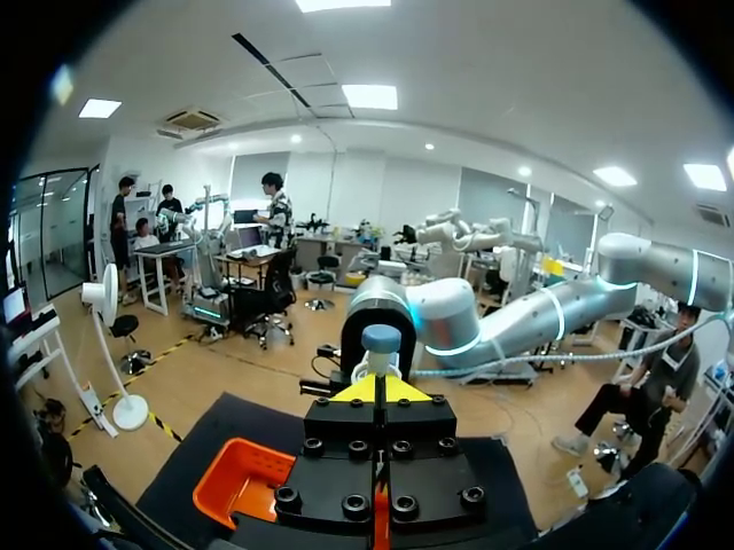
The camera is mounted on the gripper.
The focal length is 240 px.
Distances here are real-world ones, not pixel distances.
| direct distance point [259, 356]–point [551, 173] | 4.9 meters |
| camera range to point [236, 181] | 4.8 meters |
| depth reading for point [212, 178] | 4.4 meters |
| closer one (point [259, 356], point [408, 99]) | Point [259, 356] |
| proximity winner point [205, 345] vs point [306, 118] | Point [205, 345] |
